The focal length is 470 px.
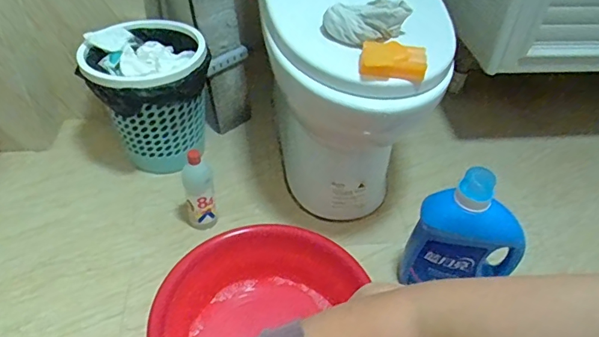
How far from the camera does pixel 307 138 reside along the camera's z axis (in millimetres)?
944

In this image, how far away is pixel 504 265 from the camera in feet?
2.70

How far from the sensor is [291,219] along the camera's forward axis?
1071 millimetres

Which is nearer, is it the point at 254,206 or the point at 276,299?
the point at 276,299

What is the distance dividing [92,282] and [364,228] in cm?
56.7

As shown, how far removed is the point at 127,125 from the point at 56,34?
1.004 feet

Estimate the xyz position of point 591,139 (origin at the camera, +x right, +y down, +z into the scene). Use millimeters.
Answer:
(786, -79, 1265)

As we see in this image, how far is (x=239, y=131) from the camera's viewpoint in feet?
4.10

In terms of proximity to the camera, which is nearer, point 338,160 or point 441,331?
point 441,331

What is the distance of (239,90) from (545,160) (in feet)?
2.68

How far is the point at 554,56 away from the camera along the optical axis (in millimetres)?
1028

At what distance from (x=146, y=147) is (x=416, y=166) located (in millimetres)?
648

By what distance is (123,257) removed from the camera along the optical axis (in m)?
0.96

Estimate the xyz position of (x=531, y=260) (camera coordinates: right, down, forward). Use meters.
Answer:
(0.542, 0.216, 1.097)

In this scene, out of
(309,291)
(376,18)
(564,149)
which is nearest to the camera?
(376,18)

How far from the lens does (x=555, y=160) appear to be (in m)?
1.22

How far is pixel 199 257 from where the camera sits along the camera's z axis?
83.0 centimetres

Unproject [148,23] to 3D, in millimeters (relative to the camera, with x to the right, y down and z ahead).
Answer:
(-346, -331, 1075)

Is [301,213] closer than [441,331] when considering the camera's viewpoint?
No

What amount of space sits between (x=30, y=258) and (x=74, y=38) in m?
0.52

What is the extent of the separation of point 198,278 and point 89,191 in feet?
1.38

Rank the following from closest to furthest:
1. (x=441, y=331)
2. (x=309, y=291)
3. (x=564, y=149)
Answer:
(x=441, y=331) → (x=309, y=291) → (x=564, y=149)

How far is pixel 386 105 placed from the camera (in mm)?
736
